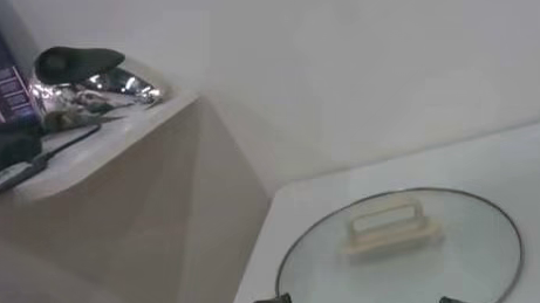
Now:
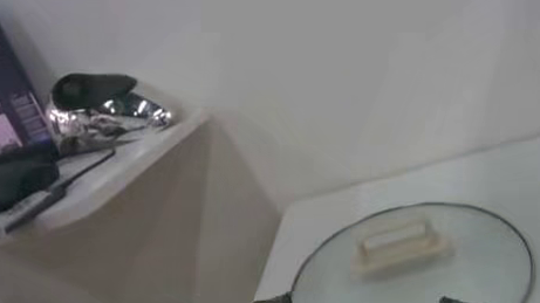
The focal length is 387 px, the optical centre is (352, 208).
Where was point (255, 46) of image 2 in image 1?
[248, 24]
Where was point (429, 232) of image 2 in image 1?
[419, 216]
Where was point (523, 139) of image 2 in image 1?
[516, 127]
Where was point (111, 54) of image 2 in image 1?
[99, 28]
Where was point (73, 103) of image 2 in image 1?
[57, 77]
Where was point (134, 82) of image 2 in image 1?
[121, 57]
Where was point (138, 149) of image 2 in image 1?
[125, 125]
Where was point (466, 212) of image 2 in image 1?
[457, 197]
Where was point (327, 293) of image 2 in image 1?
[315, 274]
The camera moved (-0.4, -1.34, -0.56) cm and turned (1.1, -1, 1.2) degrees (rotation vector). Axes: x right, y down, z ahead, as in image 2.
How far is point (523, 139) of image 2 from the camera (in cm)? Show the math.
Same point in image 1: (516, 127)
Lens distortion: small
With the camera's turn undone = (516, 127) rotated by (-1.1, 1, -1.2) degrees = (522, 131)
Parallax in y = 131 - 139 = -8 px, too small to triangulate
Depth: about 63.9 cm
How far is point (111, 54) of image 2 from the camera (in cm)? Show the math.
Same point in image 1: (99, 28)
Lens distortion: small
With the camera's turn undone = (99, 28) rotated by (-1.1, 1, -1.2) degrees = (107, 44)
Parallax in y = 44 - 54 = -10 px
Pixels from centre = 44 - 208 = -164 px
Depth = (focal length * move down - pixels from centre * move ahead) / parallax = (387 * (-1.34) - (-164) * (-0.56)) / (-10) = (-518.58 - 91.84) / (-10) = -610.42 / (-10) = 61.0 cm
